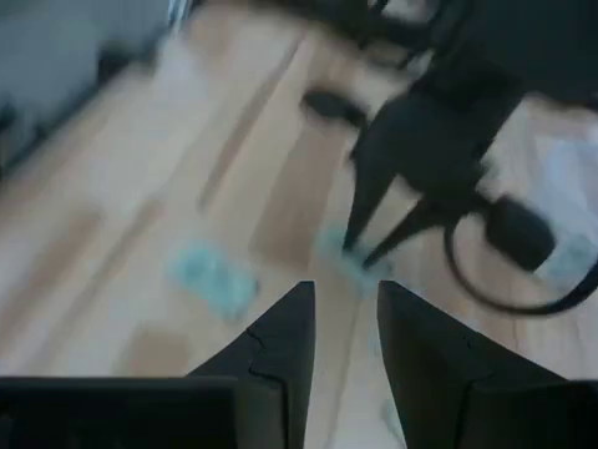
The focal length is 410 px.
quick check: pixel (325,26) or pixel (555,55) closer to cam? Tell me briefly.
Pixel (555,55) is the nearer one.
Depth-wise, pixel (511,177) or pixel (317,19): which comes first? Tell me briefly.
Pretty sure it's pixel (511,177).
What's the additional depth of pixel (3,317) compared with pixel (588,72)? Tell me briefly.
Depth difference is 88 millimeters.
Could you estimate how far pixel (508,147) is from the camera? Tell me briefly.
About 458 millimeters.
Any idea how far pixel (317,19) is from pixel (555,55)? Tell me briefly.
Roughly 481 millimeters in a straight line.
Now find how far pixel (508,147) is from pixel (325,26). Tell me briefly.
302 millimeters
